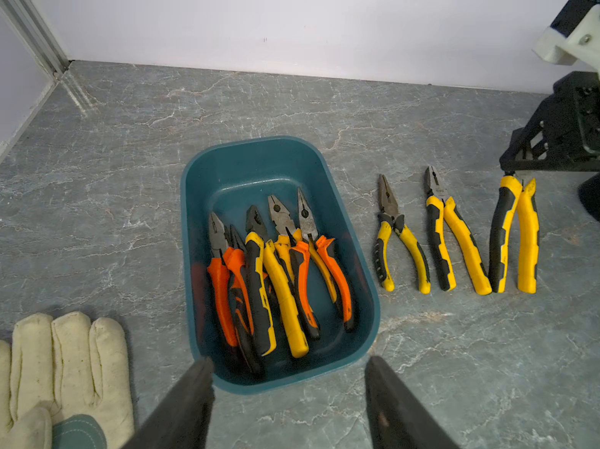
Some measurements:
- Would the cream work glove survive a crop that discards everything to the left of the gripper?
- no
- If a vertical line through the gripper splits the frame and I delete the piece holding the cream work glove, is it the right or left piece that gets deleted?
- left
